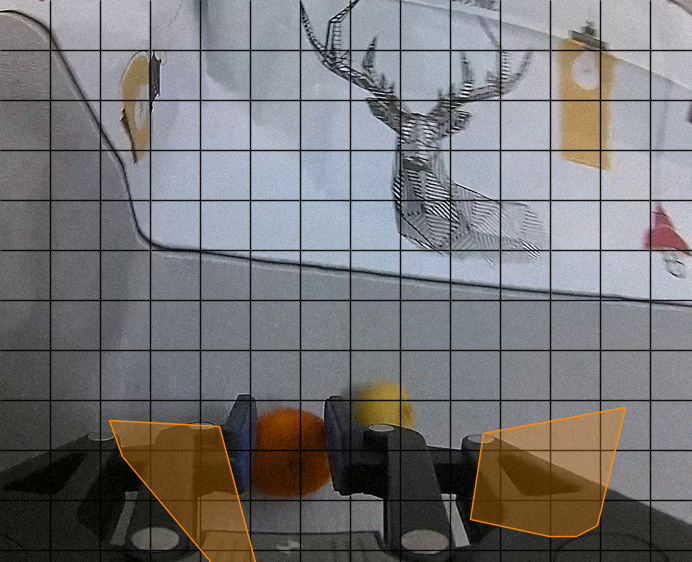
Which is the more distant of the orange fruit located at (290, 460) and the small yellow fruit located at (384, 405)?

Depth comparison of the orange fruit located at (290, 460) and the small yellow fruit located at (384, 405): the farther is the small yellow fruit.

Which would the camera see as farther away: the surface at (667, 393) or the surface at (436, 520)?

Of the surface at (667, 393) and the surface at (436, 520), the camera is farther from the surface at (667, 393).

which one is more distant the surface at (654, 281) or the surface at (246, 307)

Of the surface at (654, 281) and the surface at (246, 307), the one sitting further away is the surface at (654, 281).

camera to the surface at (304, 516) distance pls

The depth of the surface at (304, 516) is 17.0 centimetres.

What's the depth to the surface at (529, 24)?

Along the camera's viewing axis, the surface at (529, 24) is 31.8 centimetres out.

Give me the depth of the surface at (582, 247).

The range from the camera to the surface at (582, 247) is 33.1 centimetres.

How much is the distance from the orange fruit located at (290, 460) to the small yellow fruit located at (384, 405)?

distance from the orange fruit located at (290, 460) to the small yellow fruit located at (384, 405) is roughly 5.7 centimetres

